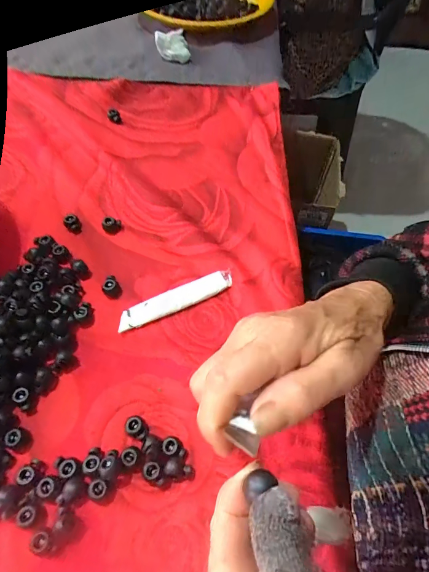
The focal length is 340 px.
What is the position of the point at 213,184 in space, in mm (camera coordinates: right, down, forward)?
(-1, -118, 398)

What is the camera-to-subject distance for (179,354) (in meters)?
0.30

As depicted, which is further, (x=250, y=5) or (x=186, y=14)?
(x=250, y=5)

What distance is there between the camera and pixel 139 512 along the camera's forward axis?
9.68 inches

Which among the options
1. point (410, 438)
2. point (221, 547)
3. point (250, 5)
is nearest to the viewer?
point (221, 547)

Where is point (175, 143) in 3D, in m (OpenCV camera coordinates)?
(-0.050, -0.183, 0.439)

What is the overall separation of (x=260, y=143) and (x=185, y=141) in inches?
3.79

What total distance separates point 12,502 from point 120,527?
0.250 ft

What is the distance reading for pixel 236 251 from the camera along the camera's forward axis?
0.35 meters

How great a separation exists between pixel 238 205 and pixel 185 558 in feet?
1.03

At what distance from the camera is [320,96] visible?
2.770 feet

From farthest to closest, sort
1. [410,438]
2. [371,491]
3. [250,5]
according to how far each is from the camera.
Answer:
1. [250,5]
2. [371,491]
3. [410,438]

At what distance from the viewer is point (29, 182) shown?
389 millimetres

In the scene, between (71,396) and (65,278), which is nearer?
(71,396)

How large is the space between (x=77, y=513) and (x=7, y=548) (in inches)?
1.80

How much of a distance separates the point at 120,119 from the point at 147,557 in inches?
18.27

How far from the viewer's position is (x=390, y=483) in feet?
0.70

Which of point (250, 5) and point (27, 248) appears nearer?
point (27, 248)

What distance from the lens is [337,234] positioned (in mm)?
698

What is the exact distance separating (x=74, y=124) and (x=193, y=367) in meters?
0.34

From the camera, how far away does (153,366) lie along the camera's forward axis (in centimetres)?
29.5

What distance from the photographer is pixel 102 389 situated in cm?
28.6

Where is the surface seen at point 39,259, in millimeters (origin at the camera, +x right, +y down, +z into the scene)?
(-167, -26, 327)
